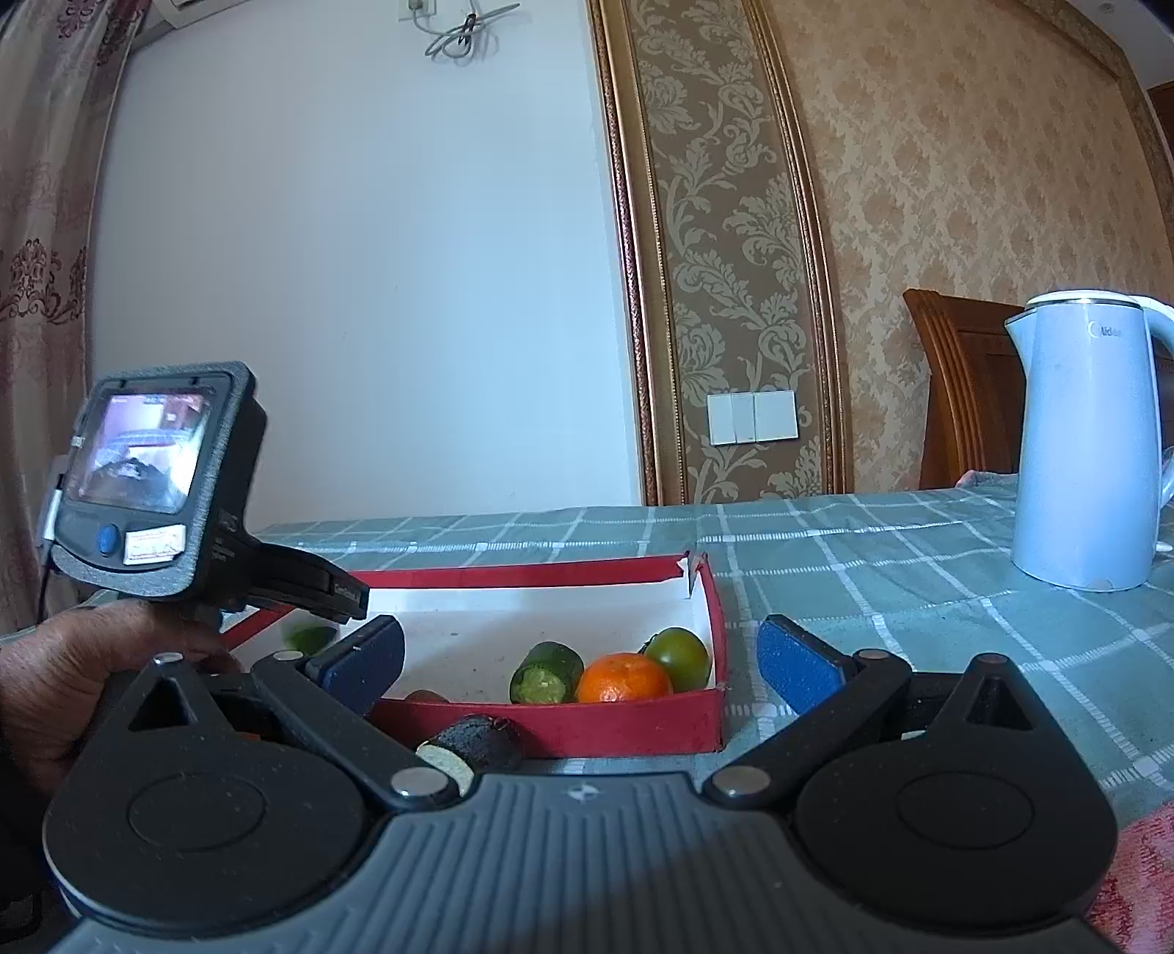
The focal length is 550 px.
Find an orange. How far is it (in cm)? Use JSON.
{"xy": [621, 677], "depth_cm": 24.0}
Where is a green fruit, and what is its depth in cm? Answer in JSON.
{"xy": [674, 647], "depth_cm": 27.0}
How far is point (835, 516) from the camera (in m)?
0.577
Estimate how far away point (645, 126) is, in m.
0.856
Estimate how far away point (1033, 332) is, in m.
0.315
